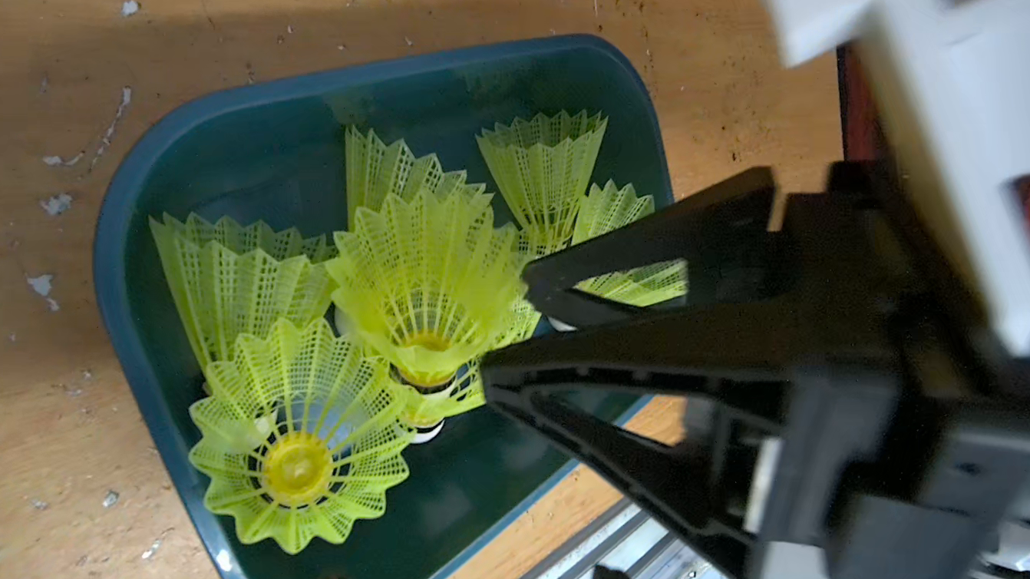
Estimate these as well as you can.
What's the distance to the neon yellow-green shuttlecock at (299, 414) from the camera position?
A. 30.3 cm
B. 87.1 cm
C. 51.4 cm
D. 17.9 cm
Answer: D.
Judging by the image, how wide do you think the neon yellow-green shuttlecock at (299, 414) is?
A. 7.1 cm
B. 11.6 cm
Answer: A.
